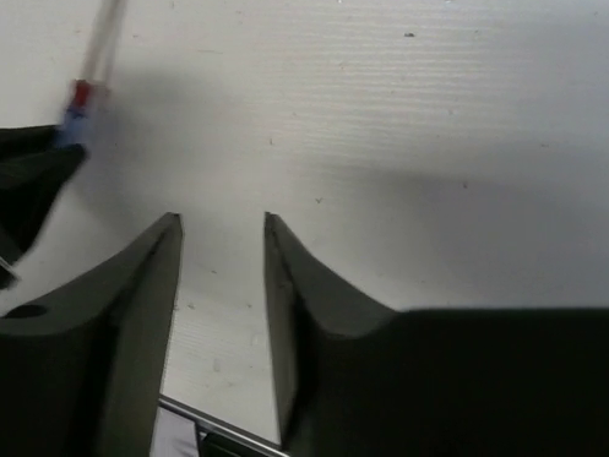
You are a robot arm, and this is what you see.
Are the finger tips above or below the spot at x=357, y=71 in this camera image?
Below
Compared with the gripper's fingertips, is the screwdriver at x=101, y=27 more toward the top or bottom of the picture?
Top
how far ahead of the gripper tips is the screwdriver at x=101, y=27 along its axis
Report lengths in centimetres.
Approx. 17.0 centimetres
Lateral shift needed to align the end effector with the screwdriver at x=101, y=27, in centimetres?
8.2 centimetres to the left
